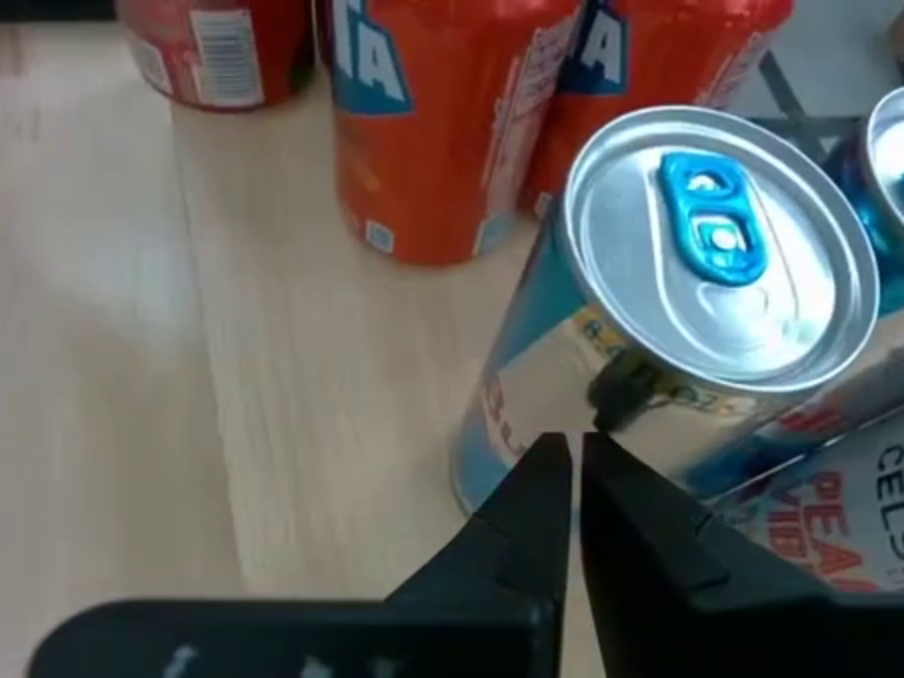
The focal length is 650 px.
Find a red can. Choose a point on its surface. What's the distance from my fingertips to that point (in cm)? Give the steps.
Where the fingertips would meet: at (583, 465), depth ≈ 10.9 cm
Red can: at (221, 51), depth ≈ 21.5 cm
Forward = object depth - fingertip depth = 21.5 - 10.9 = 10.6 cm
Right of the fingertips ≈ -11.1 cm
Down from the fingertips ≈ -12.0 cm
Distance = √(forward² + right² + down²) = √(10.6² + (-11.1)² + (-12.0)²) = 19.5 cm
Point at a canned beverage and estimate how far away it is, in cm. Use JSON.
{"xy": [693, 311], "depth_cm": 9.3}
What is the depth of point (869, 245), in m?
0.10
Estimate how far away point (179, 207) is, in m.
0.28
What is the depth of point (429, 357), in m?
0.23
